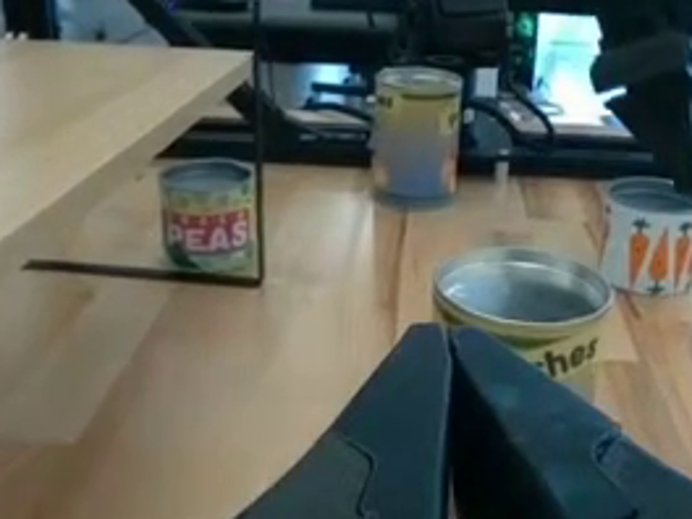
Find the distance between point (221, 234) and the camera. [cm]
54.0
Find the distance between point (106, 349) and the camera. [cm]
46.9
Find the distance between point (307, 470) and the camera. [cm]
6.9
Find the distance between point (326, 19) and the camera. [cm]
113.2
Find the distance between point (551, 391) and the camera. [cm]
8.4
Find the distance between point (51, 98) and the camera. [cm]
37.4
